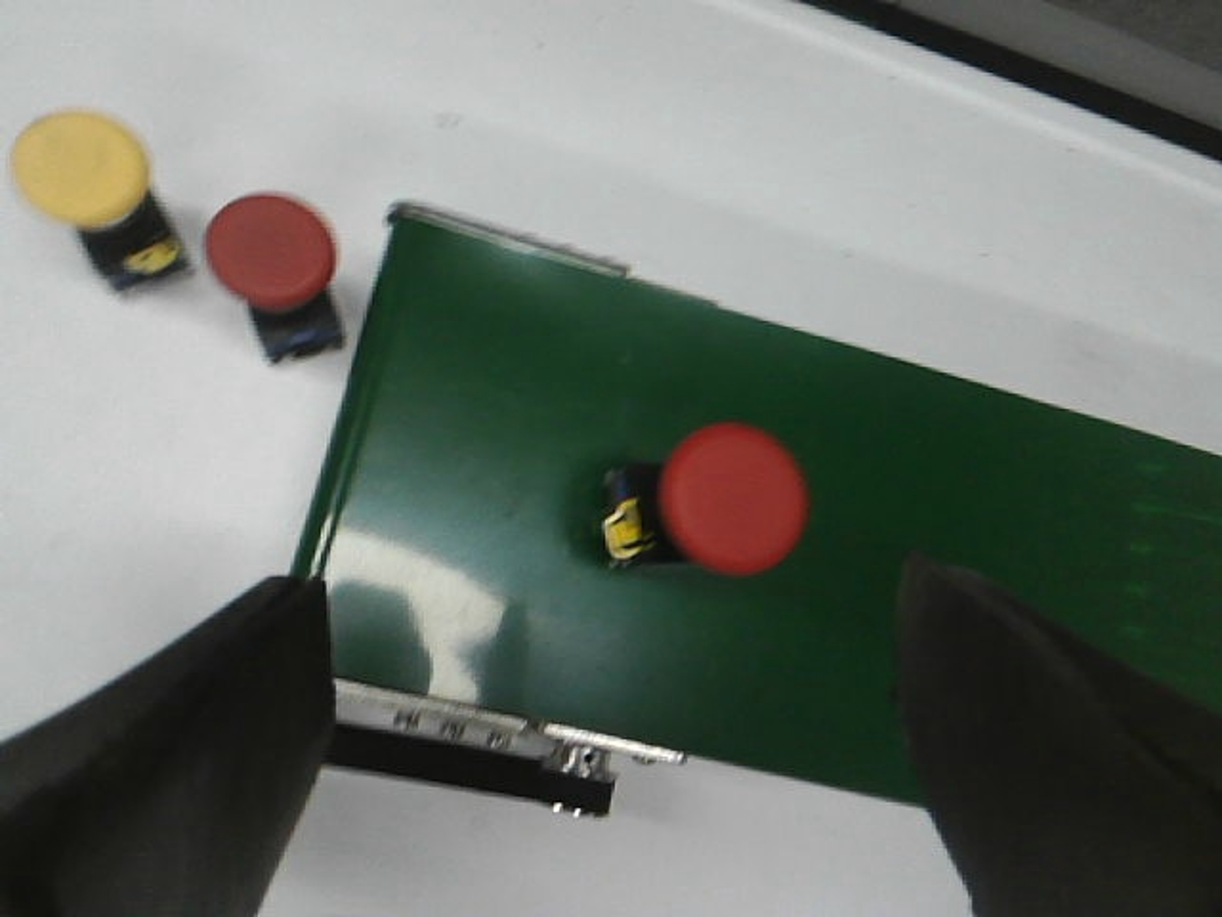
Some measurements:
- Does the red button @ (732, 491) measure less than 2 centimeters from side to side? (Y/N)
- N
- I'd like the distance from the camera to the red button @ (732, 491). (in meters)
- ~0.212 meters
